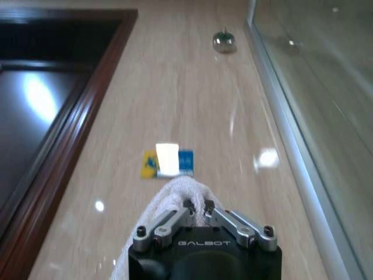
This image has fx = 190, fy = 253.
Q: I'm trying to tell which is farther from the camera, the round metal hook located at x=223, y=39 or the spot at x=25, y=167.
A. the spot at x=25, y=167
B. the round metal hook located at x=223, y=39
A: B.
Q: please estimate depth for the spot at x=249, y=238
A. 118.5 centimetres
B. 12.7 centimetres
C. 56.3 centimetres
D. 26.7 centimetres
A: B.
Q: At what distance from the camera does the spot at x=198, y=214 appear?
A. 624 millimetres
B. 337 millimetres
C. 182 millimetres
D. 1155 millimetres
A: C.
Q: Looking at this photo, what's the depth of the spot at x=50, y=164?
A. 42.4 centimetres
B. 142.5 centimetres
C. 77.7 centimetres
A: A.
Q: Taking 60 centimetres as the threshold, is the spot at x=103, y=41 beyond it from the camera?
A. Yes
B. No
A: A.
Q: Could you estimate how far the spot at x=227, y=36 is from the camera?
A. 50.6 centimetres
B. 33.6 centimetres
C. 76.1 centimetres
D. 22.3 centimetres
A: C.
